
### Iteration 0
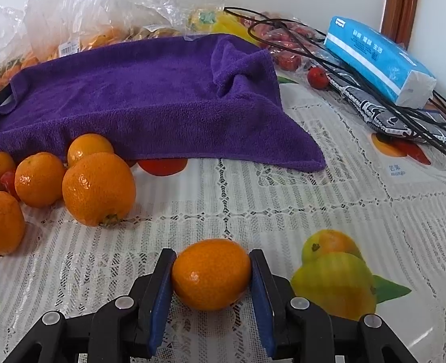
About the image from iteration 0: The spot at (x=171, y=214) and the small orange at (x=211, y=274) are 0.060 m apart.

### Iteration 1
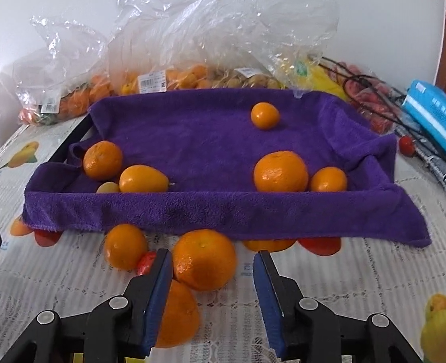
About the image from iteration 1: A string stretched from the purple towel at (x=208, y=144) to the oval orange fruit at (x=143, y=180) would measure 0.102 m.
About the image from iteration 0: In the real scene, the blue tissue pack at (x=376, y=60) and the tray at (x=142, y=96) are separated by 0.277 m, point to point.
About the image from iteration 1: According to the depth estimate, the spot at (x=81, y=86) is 0.371 m from the camera.
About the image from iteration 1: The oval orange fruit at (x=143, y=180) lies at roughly 0.195 m from the camera.
